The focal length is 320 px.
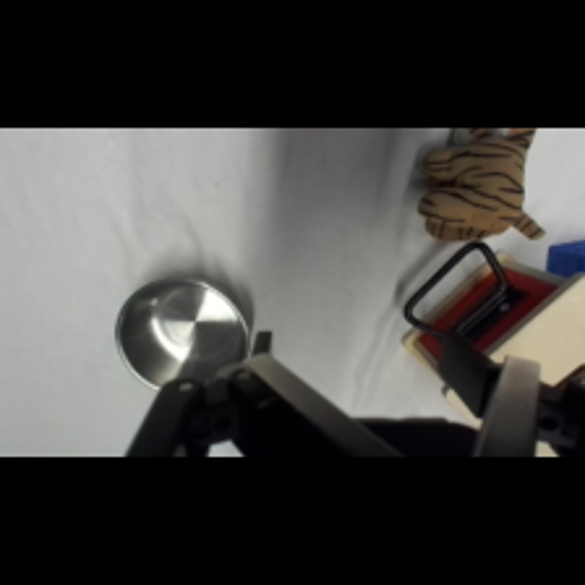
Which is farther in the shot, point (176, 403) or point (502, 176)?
point (502, 176)

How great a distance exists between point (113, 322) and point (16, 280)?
0.11 m

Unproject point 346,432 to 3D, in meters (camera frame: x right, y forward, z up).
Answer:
(0.012, 0.075, -0.032)

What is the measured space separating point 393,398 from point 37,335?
17.30 inches

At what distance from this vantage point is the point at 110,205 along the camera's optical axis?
0.33 metres

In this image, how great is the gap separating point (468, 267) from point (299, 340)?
0.703 ft

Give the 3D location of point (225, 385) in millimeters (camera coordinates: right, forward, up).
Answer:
(-23, 108, -30)

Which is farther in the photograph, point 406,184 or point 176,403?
point 406,184

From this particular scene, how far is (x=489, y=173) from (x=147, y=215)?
0.33 meters

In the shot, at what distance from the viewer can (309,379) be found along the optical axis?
1.314 ft

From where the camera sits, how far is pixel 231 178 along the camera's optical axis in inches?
12.68

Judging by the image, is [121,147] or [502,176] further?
[121,147]

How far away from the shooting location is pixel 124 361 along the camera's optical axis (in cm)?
35.0

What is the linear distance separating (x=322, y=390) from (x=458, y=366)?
0.955 feet

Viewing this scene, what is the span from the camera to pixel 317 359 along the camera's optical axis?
39.2 centimetres

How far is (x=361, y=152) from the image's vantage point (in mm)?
320

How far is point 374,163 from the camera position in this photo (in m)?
0.32

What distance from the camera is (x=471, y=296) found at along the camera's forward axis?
35.7 centimetres

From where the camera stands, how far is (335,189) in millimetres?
330

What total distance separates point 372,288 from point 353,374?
115 mm

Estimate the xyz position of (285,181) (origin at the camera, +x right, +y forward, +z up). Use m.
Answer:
(-0.008, 0.325, 0.119)

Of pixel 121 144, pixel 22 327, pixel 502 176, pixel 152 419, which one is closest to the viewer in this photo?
pixel 152 419

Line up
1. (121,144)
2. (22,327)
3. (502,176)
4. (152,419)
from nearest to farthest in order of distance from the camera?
1. (152,419)
2. (502,176)
3. (121,144)
4. (22,327)
